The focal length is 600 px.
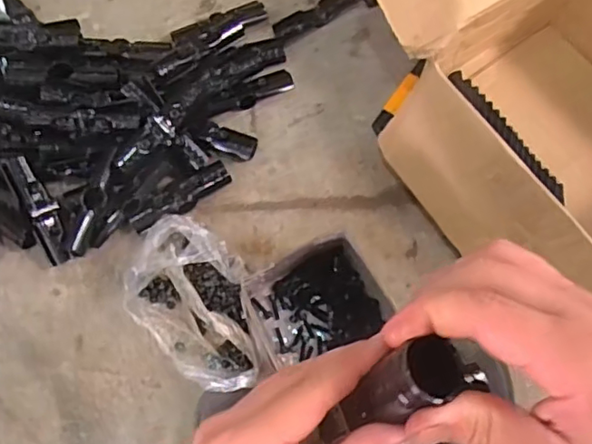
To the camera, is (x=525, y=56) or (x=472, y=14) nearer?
(x=472, y=14)

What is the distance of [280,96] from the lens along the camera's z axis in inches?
31.79

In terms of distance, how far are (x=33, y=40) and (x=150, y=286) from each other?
36.4 centimetres

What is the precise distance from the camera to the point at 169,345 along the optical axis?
694 mm

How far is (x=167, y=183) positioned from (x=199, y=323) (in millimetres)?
188

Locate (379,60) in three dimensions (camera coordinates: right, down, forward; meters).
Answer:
(0.120, -0.233, 0.855)

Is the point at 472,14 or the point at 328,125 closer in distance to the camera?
the point at 472,14

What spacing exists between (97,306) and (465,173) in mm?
457

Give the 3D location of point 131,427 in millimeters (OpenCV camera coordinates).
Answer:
(-182, 227, 667)

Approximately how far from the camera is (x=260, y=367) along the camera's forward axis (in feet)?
2.143

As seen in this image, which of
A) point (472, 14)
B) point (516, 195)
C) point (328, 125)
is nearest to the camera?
point (516, 195)

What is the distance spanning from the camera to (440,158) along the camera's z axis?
0.690 m

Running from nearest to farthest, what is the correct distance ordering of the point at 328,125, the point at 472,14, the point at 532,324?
the point at 532,324 < the point at 472,14 < the point at 328,125

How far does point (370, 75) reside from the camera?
84.8cm

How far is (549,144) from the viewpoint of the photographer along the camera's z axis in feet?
2.578

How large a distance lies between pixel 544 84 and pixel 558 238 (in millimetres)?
328

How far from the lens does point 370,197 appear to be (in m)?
0.762

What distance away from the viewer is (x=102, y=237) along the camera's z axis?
72.4 centimetres

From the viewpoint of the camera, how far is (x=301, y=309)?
0.705m

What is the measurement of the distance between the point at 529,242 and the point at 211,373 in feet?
1.238

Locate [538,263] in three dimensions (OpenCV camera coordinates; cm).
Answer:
(11.0, 1.9, 26.7)
